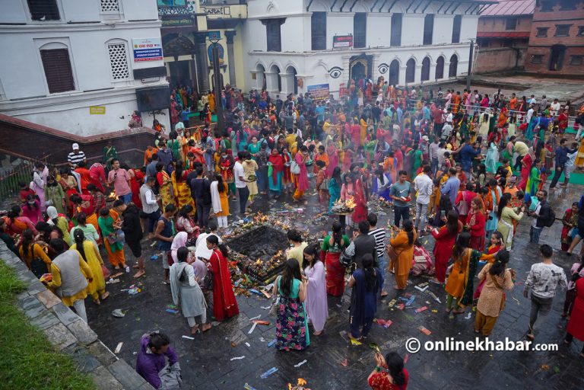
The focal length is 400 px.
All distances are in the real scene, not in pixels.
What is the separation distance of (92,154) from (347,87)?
16.3 m

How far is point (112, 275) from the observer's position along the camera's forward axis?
26.9 ft

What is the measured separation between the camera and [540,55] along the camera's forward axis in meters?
36.2

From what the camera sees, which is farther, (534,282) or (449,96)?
(449,96)

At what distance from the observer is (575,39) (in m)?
33.3

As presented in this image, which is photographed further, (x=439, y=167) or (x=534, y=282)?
(x=439, y=167)

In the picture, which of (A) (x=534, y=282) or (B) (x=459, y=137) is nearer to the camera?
(A) (x=534, y=282)

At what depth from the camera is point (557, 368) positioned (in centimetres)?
557

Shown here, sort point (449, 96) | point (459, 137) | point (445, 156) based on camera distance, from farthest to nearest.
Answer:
point (449, 96), point (459, 137), point (445, 156)

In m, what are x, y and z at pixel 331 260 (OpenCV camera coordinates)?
(0.69, 1.13, 6.91)

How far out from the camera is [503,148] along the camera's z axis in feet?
52.2

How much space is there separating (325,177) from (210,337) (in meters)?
6.12

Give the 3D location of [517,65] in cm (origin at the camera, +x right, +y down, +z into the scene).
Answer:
(2256, -1289, 3972)

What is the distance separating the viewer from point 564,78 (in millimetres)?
34531

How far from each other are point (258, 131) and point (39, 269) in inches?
391

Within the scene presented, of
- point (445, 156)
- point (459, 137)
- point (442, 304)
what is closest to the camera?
point (442, 304)

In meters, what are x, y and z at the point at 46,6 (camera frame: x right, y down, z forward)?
(-9.42, -7.21, 15.20)

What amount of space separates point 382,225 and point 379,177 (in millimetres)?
1451

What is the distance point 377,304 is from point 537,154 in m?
8.54

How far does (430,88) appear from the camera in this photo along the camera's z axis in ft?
99.6

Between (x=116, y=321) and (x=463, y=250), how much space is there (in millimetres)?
5881

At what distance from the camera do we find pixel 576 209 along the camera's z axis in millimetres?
8414

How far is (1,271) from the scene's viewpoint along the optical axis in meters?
6.09
